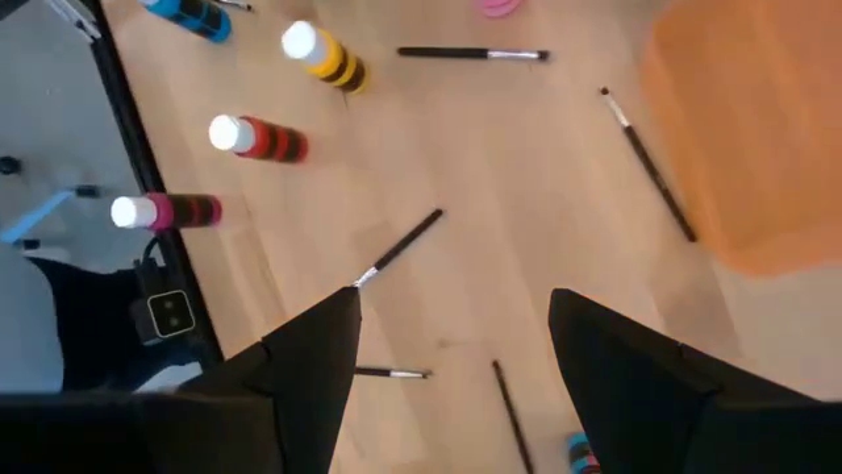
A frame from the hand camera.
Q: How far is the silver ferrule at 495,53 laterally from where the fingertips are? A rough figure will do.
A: right by 0.05 m
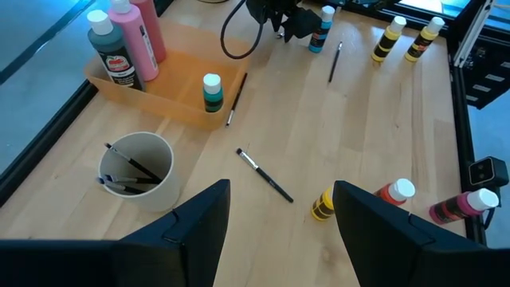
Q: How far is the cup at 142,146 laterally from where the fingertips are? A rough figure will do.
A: left by 0.16 m
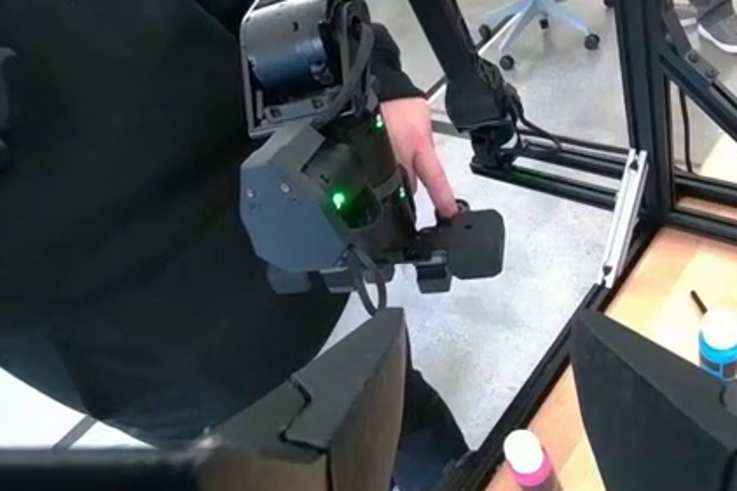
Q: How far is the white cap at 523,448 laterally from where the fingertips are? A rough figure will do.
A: right by 0.05 m
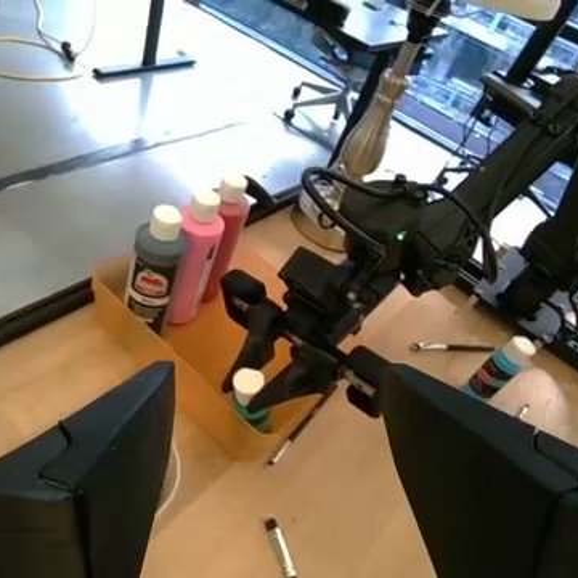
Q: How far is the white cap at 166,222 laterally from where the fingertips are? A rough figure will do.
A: left by 0.07 m
